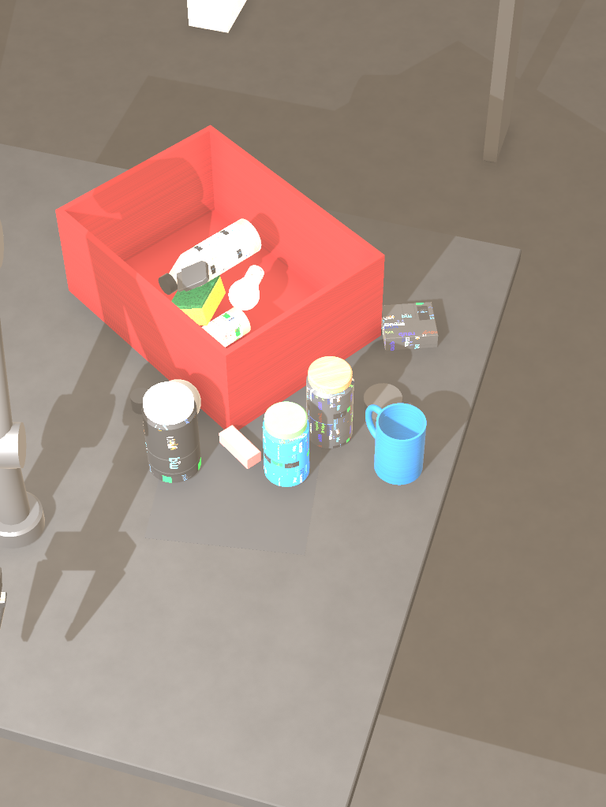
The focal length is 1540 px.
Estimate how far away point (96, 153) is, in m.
3.904
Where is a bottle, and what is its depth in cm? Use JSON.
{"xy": [217, 253], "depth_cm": 231.7}
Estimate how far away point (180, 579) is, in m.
2.074
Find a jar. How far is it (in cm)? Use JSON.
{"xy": [330, 402], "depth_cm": 213.8}
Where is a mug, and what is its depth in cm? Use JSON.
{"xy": [398, 441], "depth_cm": 210.7}
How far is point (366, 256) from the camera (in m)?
2.263
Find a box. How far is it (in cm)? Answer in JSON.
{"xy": [409, 326], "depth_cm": 234.4}
